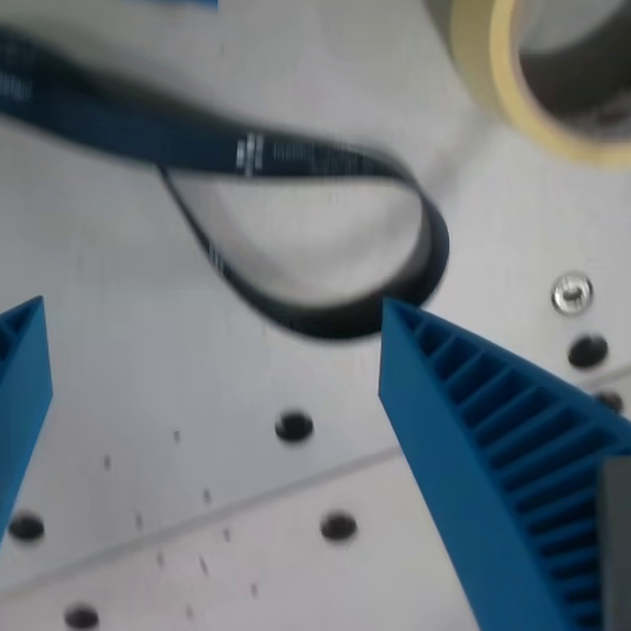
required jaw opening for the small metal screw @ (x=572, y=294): 0.02 m
